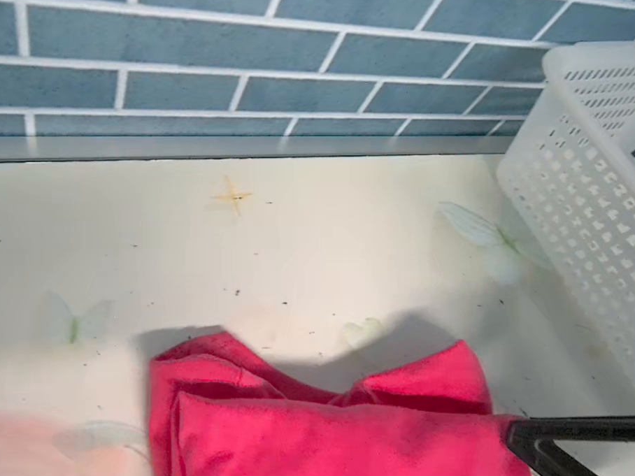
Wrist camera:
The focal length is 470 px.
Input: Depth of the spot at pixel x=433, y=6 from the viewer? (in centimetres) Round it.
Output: 38 centimetres.
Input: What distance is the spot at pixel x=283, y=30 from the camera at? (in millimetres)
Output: 334 millimetres.
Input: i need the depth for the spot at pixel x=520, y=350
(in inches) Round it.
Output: 16 inches.
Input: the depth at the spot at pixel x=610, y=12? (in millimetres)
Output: 472 millimetres.
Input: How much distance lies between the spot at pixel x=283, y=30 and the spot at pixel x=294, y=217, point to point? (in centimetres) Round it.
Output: 13 centimetres.
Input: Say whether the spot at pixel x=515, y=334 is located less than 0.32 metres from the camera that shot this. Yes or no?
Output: No.
